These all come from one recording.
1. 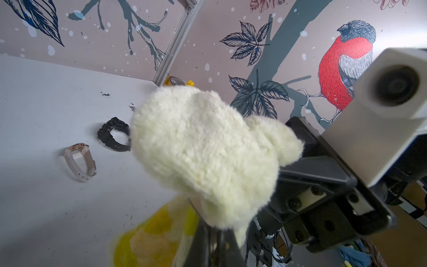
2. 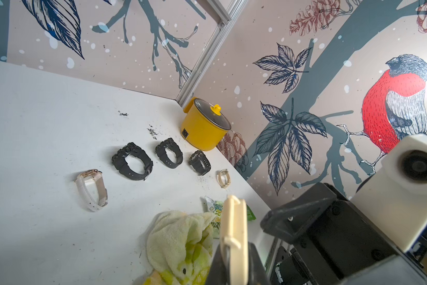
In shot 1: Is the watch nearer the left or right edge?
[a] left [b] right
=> a
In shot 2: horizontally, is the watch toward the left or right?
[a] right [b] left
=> b
